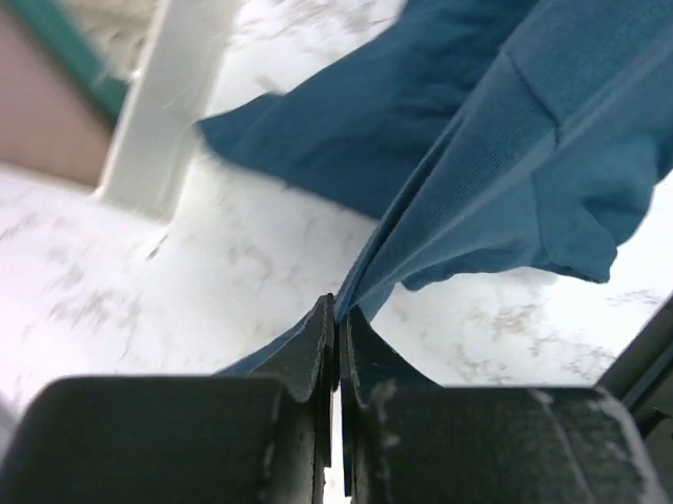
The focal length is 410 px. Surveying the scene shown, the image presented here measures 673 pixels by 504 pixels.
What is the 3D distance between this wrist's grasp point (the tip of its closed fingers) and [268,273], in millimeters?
194

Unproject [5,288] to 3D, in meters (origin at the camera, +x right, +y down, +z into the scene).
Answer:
(-0.289, 0.030, 0.350)

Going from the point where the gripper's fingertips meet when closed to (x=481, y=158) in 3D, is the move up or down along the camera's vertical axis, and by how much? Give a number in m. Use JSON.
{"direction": "up", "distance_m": 0.043}

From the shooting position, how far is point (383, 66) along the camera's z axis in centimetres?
31.8

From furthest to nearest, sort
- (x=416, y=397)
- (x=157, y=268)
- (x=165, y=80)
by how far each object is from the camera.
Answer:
(x=157, y=268), (x=165, y=80), (x=416, y=397)

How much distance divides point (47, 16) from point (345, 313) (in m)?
0.225

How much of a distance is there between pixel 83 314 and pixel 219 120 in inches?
7.82

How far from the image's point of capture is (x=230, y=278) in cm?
33.7

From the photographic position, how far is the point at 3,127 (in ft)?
0.832

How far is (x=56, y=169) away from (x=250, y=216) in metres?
0.137

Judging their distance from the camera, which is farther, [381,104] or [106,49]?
[106,49]

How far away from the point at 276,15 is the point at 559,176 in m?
0.276

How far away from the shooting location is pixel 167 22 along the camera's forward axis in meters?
0.272

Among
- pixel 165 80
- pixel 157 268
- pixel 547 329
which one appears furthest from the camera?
pixel 157 268

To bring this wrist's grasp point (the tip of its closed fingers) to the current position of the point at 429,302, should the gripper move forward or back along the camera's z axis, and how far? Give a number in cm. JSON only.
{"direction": "forward", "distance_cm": 17.4}

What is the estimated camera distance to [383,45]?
322 mm

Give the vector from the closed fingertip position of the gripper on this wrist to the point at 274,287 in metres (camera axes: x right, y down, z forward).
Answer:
(-0.053, 0.009, 0.184)

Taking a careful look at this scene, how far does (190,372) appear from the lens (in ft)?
1.088

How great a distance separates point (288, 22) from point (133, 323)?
289mm

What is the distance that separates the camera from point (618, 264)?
31.7 cm

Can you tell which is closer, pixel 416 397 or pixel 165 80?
pixel 416 397

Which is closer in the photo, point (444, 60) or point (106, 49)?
point (444, 60)

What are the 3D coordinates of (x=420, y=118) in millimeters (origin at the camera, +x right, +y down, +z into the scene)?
(61, -106, 322)

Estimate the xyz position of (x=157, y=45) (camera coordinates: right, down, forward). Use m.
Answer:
(-0.122, -0.137, 0.268)

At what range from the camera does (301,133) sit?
330 millimetres

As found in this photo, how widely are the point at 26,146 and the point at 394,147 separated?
25.3cm

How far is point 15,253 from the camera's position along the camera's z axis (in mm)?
352
